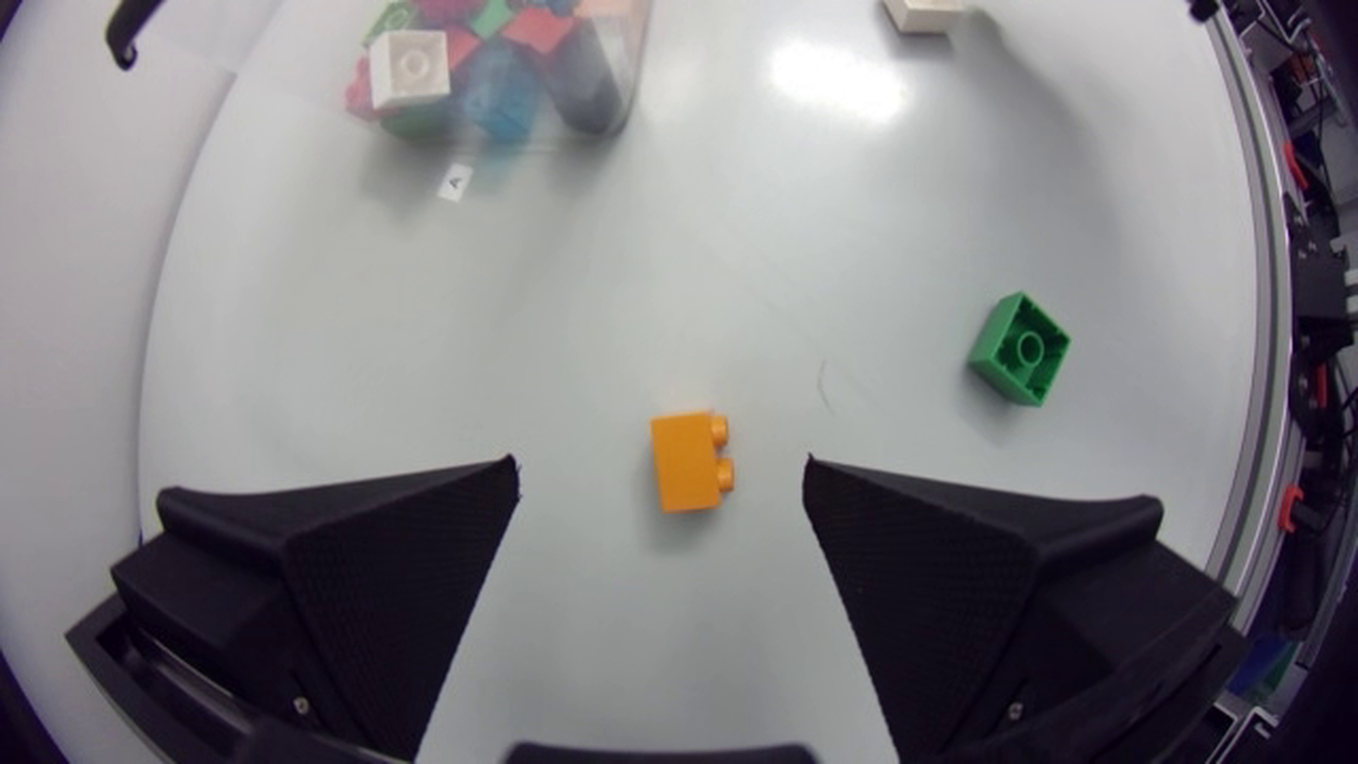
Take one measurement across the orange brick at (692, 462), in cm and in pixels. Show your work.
Actual size ≈ 3.2 cm
Edges: (686, 412), (698, 509)
Size in pixels = √((698 − 686)² + (509 − 412)²) = 98 px
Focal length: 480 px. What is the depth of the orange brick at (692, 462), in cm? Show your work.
Distance from the camera = focal length × actual size ÷ size in pixels = 480 × 3.2 ÷ 98 = 15.7 cm
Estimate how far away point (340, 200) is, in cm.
22.5
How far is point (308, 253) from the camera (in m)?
0.227
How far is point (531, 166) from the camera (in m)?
0.203
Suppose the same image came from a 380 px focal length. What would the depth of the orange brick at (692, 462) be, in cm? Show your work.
Distance from the camera = focal length × actual size ÷ size in pixels = 380 × 3.2 ÷ 98 = 12.4 cm
